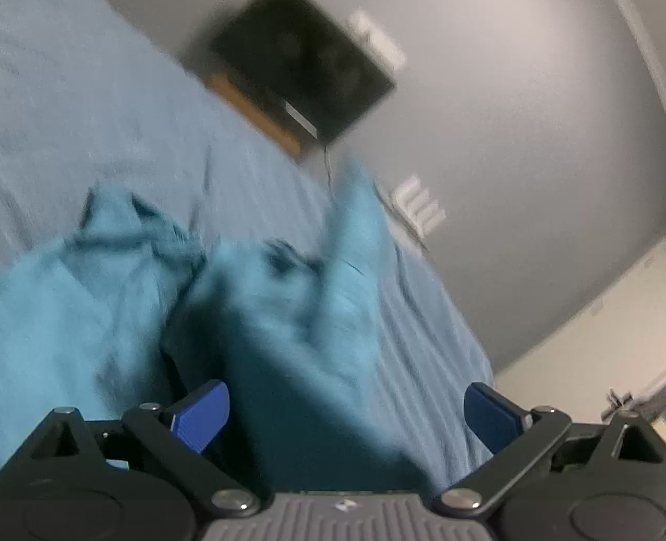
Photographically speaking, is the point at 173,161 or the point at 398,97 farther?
the point at 398,97

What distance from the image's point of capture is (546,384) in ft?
8.572

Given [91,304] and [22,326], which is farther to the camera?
[91,304]

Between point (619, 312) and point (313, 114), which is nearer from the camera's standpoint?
point (313, 114)

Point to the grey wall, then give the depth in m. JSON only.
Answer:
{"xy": [518, 101], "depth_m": 1.886}

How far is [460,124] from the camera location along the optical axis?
6.366 feet

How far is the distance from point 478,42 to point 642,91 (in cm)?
131.8

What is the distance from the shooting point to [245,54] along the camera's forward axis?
1.537 m

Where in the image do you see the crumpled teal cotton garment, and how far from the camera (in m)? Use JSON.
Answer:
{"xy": [76, 320], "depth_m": 0.232}

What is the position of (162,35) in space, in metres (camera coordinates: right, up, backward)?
(-0.836, 1.170, -1.545)

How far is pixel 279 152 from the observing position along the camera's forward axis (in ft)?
3.052

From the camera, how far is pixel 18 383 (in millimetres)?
163

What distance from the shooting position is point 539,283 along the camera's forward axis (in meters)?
2.506

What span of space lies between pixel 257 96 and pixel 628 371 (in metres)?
2.910

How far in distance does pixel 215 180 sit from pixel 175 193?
0.123 meters

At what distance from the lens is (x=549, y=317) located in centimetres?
269.6

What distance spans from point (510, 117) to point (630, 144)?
1037 millimetres

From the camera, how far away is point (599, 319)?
8.512 feet

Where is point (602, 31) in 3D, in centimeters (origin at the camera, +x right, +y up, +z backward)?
(161.5, 151.2, -164.1)
